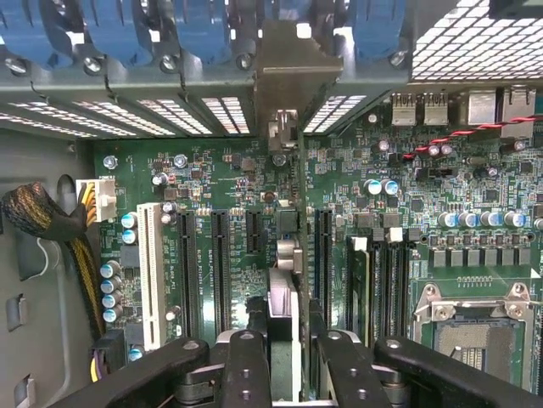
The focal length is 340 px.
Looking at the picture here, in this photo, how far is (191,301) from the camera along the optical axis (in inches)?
7.98

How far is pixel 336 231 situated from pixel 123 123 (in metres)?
0.129

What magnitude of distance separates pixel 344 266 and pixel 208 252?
0.083 metres

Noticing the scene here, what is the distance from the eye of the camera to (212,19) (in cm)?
7.4

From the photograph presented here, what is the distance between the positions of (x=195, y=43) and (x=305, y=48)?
0.029m

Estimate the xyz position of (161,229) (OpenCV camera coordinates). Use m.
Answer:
(-0.064, 0.012, 0.197)

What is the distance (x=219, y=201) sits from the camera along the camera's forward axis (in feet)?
0.658

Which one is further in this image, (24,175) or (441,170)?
(441,170)

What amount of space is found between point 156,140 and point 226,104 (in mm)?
98

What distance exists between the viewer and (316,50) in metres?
0.088

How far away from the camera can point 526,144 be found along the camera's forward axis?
19.9 cm

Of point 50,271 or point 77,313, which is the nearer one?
point 50,271

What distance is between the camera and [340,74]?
0.090m

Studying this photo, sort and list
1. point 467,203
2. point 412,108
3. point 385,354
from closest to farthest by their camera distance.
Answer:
point 385,354 < point 412,108 < point 467,203

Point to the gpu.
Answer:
(287, 212)

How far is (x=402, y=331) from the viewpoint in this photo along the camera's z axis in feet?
0.676

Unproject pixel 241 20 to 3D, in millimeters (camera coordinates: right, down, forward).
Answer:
(-7, -47, 84)

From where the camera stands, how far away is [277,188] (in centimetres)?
20.1

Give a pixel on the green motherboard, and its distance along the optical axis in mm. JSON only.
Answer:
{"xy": [229, 195], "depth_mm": 200}
